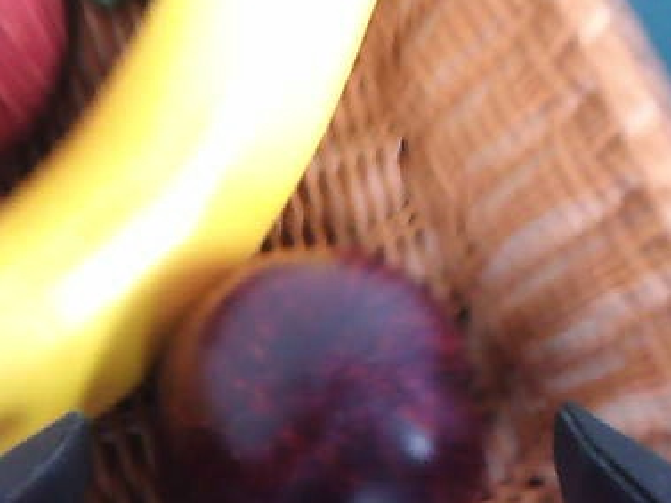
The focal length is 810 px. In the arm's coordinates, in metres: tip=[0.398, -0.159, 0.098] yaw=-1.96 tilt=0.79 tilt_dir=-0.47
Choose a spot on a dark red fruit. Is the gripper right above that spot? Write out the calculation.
Dark red fruit: at (317, 423)
Going straight down, the gripper lands at: (331, 431)
Offset right in the picture ≈ -0.002 m
Offset up in the picture ≈ 0.000 m
Picture right, in the arm's axes = (cos(yaw), sin(yaw)) = (cos(-1.96), sin(-1.96)) = (-0.379, -0.925)
Picture up, in the arm's axes = (-sin(yaw), cos(yaw)) = (0.925, -0.379)
Move = offset right · picture right + offset up · picture up = -0.002 · (-0.379, -0.925) + 0.000 · (0.925, -0.379) = (0.001, 0.002) m
Goal = tip + move = (0.398, -0.159) + (0.001, 0.002) = (0.399, -0.157) m
Length of the move = √(0.001² + 0.002²) = 0.002 m
Lined up (within 0.02 m)? 0.002 < 0.02, so yes
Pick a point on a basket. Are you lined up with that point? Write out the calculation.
Basket: at (511, 151)
Going straight down, the gripper lands at: (331, 431)
Offset right in the picture ≈ 0.041 m
Offset up in the picture ≈ 0.063 m
Picture right, in the arm's axes = (cos(yaw), sin(yaw)) = (cos(-1.96), sin(-1.96)) = (-0.379, -0.925)
Picture up, in the arm's axes = (-sin(yaw), cos(yaw)) = (0.925, -0.379)
Move = offset right · picture right + offset up · picture up = 0.041 · (-0.379, -0.925) + 0.063 · (0.925, -0.379) = (0.043, -0.062) m
Goal = tip + move = (0.398, -0.159) + (0.043, -0.062) = (0.441, -0.221) m
Length of the move = √(0.043² + (-0.062)²) = 0.075 m
Lined up (within 0.02 m)? 0.075 ≥ 0.02, so no
